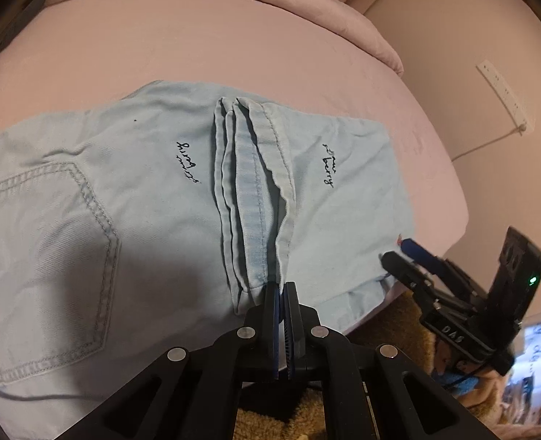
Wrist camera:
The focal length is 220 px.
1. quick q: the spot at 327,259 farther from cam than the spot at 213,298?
Yes
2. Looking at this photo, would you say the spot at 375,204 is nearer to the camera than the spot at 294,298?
No
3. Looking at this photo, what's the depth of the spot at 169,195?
11 cm
